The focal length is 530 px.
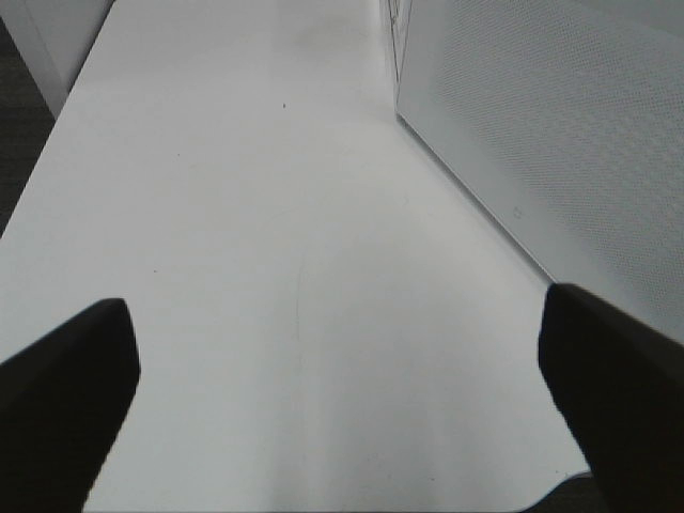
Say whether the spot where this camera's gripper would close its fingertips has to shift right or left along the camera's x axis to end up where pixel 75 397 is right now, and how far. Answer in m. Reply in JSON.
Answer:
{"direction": "left", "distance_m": 0.048}

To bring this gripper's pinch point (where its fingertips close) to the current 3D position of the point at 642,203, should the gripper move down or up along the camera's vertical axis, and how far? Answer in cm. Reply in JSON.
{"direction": "up", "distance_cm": 4.9}

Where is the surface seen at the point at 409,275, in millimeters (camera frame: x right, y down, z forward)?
(57, 35, 430)

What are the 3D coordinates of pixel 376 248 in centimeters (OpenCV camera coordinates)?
(3.1, 1.3, 44.7)

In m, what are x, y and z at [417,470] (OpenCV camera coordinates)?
(0.049, 0.152, 0.339)

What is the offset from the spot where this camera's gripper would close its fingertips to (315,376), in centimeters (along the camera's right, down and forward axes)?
(-1.7, 7.0, 25.5)

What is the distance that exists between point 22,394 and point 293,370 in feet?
1.007

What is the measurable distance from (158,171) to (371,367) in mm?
275

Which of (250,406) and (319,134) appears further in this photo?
(319,134)

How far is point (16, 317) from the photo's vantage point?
1.317 ft

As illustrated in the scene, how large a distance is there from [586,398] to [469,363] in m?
0.288

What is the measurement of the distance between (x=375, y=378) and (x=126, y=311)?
0.926 ft

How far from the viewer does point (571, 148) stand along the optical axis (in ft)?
1.142

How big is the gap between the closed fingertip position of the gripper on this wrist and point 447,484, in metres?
0.257

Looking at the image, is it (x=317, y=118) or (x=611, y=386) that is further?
(x=317, y=118)

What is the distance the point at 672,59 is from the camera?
267mm

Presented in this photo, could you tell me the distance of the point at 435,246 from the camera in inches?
17.65

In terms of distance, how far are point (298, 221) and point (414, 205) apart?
105mm

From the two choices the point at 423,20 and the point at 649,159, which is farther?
the point at 423,20

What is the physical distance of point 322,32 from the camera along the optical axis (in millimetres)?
649

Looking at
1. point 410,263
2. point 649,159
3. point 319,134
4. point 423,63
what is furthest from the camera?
point 319,134

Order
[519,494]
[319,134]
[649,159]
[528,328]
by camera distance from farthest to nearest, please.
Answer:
[319,134] > [528,328] > [519,494] > [649,159]

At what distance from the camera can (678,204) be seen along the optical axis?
29.2 centimetres

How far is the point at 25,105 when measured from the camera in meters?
1.714

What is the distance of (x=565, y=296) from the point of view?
0.111 meters

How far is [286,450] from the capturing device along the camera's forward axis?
1.131ft

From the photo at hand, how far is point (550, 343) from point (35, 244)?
1.455ft
